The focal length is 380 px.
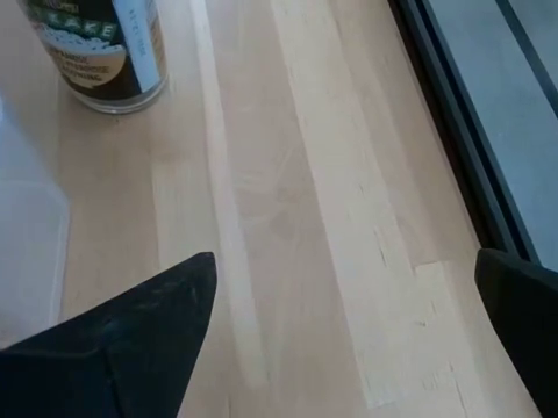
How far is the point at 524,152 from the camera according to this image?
1.312 metres

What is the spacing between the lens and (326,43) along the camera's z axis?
0.279 metres

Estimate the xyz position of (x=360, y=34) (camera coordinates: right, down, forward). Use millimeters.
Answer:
(63, -135, 288)

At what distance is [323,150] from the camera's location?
0.244 m

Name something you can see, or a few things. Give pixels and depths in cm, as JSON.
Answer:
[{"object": "black frame rail", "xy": [481, 174], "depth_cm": 23.5}]

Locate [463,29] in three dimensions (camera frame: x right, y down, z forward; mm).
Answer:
(769, -750, 1521)

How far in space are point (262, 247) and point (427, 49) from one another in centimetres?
18.9

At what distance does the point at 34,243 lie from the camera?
0.202 meters

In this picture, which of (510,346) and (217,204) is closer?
(510,346)

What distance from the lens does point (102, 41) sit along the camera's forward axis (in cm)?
18.8

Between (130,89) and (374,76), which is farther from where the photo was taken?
(374,76)

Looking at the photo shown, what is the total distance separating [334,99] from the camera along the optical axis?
0.855ft

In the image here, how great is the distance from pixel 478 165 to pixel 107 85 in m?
0.227

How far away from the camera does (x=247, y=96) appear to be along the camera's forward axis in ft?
0.828

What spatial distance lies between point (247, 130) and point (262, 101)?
25 mm

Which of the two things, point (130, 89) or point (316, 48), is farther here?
point (316, 48)

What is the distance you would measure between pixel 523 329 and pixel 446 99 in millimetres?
208

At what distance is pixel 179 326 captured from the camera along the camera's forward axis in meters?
0.088
